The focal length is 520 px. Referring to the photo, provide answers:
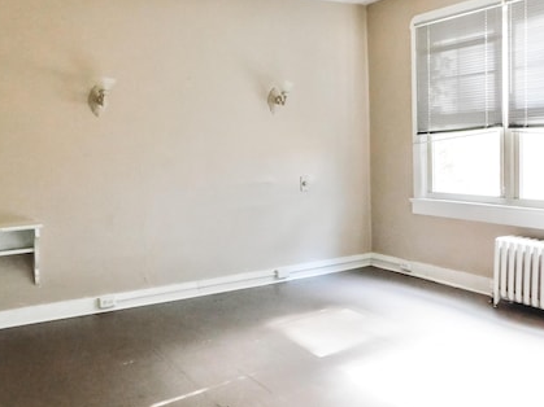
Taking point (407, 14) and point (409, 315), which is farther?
point (407, 14)

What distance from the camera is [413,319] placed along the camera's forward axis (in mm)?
3990

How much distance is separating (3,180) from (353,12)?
3.79 metres

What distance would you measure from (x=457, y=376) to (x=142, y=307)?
8.92 ft

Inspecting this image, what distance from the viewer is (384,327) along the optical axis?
152 inches

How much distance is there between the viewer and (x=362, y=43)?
564cm

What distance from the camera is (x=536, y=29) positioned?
3.92 meters

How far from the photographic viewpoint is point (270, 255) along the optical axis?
5249mm

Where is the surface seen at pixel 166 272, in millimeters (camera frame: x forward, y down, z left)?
(4773, 626, 944)

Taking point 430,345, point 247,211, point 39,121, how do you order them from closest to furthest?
1. point 430,345
2. point 39,121
3. point 247,211

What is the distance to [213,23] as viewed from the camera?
15.8 ft

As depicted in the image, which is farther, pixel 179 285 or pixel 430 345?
pixel 179 285

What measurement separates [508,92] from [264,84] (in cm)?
224

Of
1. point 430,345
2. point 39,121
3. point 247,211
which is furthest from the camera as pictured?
point 247,211

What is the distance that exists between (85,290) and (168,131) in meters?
1.53

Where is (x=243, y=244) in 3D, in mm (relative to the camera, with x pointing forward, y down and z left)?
(5097, 397, 273)

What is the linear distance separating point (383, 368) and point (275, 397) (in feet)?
2.35

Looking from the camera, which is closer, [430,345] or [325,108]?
[430,345]

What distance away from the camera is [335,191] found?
5602 mm

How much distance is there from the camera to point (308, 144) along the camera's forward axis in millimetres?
5407

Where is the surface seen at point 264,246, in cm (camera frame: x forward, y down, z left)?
(521, 43, 7)

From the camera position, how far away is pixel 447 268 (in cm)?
493

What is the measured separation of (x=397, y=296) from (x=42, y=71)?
3511mm
